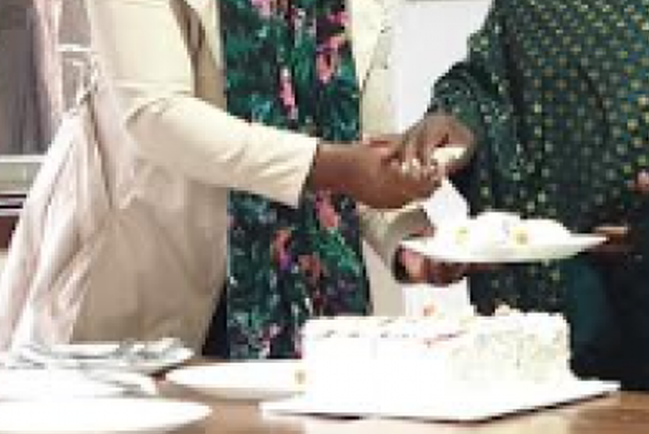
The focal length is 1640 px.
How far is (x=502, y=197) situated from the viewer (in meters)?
1.82

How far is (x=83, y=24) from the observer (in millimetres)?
3210

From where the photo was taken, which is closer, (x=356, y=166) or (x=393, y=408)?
(x=393, y=408)

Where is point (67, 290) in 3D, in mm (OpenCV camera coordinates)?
(-270, 77, 1728)

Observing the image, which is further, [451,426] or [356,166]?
[356,166]

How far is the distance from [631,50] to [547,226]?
0.36 meters

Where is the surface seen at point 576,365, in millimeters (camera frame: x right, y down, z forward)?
(265, 155, 1717)

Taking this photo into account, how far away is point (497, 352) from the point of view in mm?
1370

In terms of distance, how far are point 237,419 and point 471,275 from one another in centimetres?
49

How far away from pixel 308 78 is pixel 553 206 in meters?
0.30

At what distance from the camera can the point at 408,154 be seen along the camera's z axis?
66.0 inches

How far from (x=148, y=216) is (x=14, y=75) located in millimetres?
1470

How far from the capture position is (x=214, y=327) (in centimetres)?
180

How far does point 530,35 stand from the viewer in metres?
1.87

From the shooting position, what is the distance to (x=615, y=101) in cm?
175

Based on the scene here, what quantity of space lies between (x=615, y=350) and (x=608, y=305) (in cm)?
5

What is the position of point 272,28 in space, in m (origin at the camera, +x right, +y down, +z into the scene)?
(-0.06, -0.20, 1.76)

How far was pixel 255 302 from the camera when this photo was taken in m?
1.70

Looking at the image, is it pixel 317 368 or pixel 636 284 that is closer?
pixel 317 368

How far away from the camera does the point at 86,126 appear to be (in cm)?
177

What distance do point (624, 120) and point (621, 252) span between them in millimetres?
150
